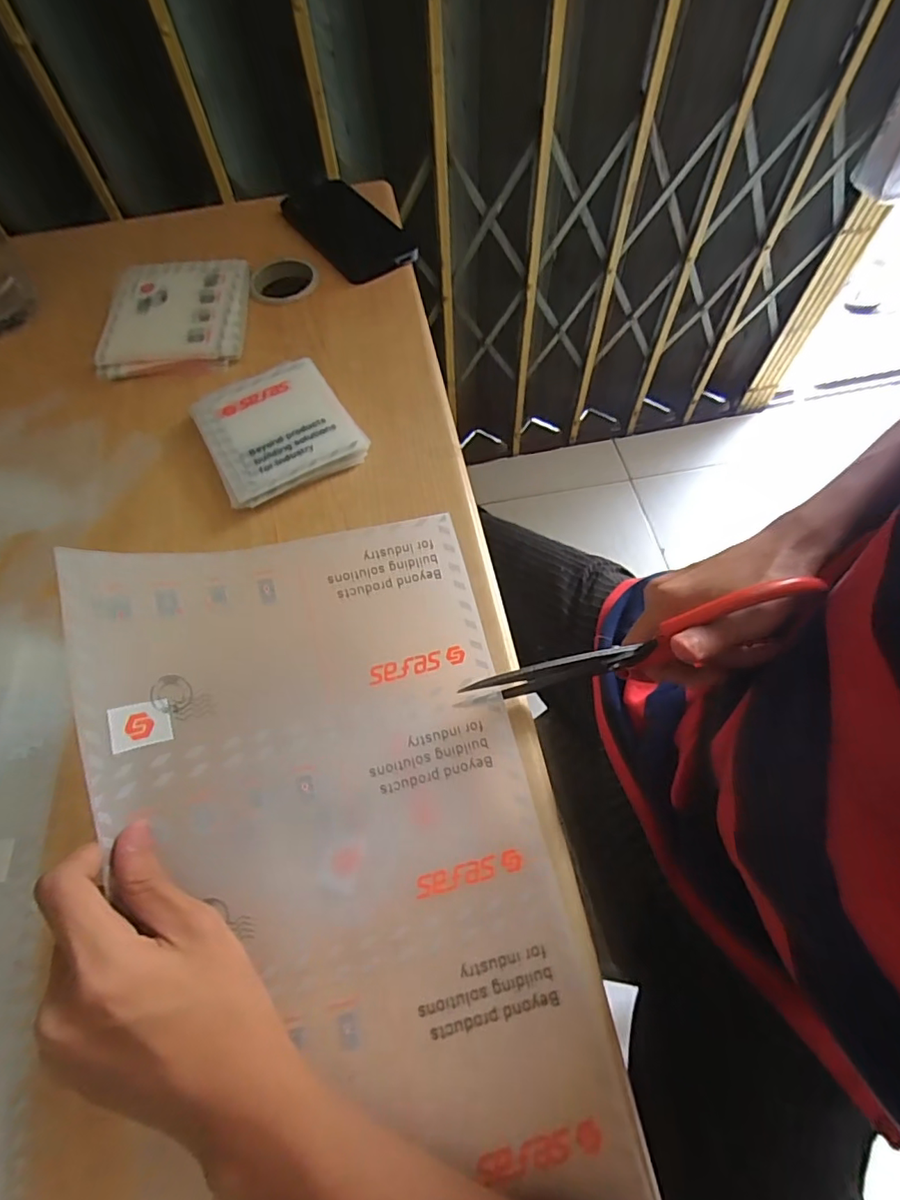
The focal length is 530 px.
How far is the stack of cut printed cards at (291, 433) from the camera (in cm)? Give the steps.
Opposite edges: (213, 463), (345, 408)
Physical size ≈ 10.9 cm
Size in the image = √((345 − 213)² + (463 − 408)²) = 143 px
Distance = focal length × physical size ÷ size in the image = 530 × 10.9 ÷ 143 = 40.4 cm
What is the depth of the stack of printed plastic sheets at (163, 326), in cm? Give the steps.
Opposite edges: (105, 322), (247, 322)
Physical size ≈ 12.7 cm
Size in the image = 247 − 105 = 142 px
Distance = focal length × physical size ÷ size in the image = 530 × 12.7 ÷ 142 = 47.4 cm
